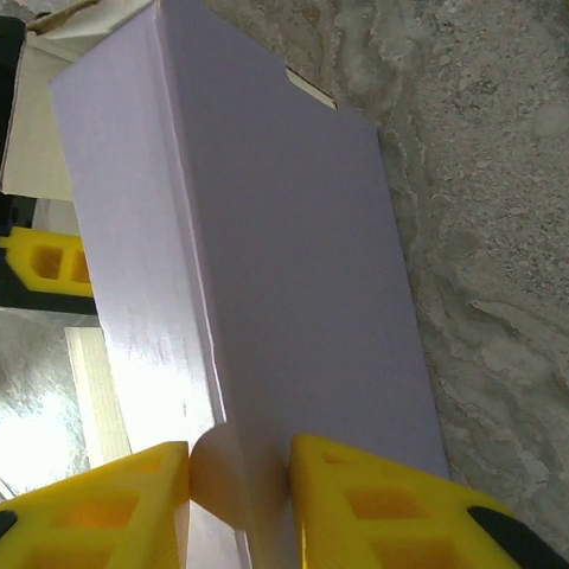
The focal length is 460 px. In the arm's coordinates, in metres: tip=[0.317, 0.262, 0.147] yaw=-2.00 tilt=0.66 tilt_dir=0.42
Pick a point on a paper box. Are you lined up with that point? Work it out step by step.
Paper box: at (234, 204)
Going straight down, the gripper lands at: (242, 460)
Gap right in the image ~ -0.003 m
Gap up in the image ~ 0.052 m
Image right, in the arm's axes = (cos(yaw), sin(yaw)) = (cos(-2.00), sin(-2.00)) = (-0.416, -0.909)
Image up, in the arm's axes = (-sin(yaw), cos(yaw)) = (0.909, -0.416)
Move = gap right * image right + gap up * image up = -0.003 * (-0.416, -0.909) + 0.052 * (0.909, -0.416) = (0.049, -0.019) m
Goal = tip + move = (0.317, 0.262) + (0.049, -0.019) = (0.366, 0.243) m
Distance to move = sqrt(0.049**2 + (-0.019)**2) = 0.053 m
Lined up (within 0.02 m)? 0.053 >= 0.02, so no
